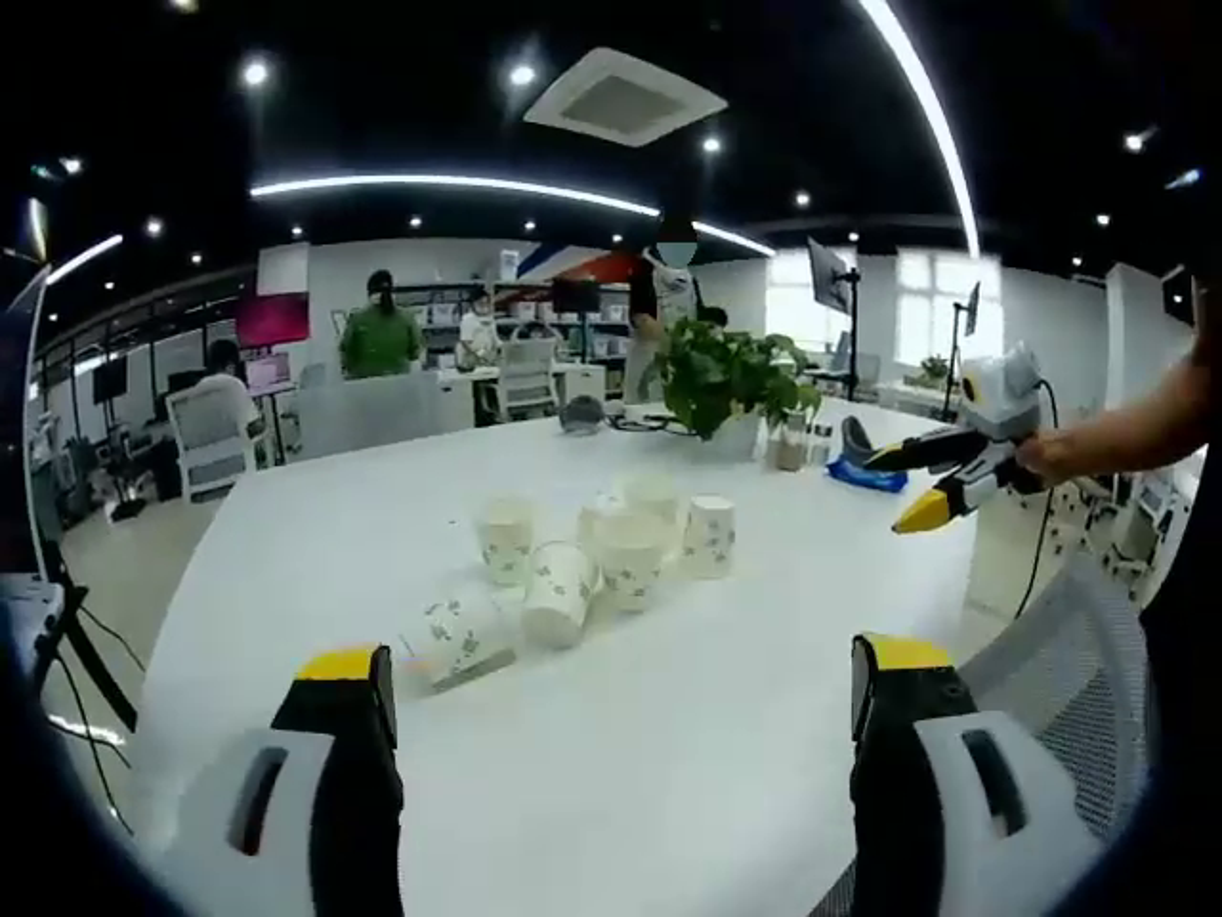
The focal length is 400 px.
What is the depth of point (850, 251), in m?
4.64
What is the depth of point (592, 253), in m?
6.08
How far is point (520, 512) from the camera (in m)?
0.43
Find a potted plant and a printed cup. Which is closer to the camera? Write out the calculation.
Potted plant: at (722, 377), depth ≈ 76.1 cm
Printed cup: at (711, 535), depth ≈ 43.8 cm
Compare the depths: 43.8 < 76.1
Answer: printed cup
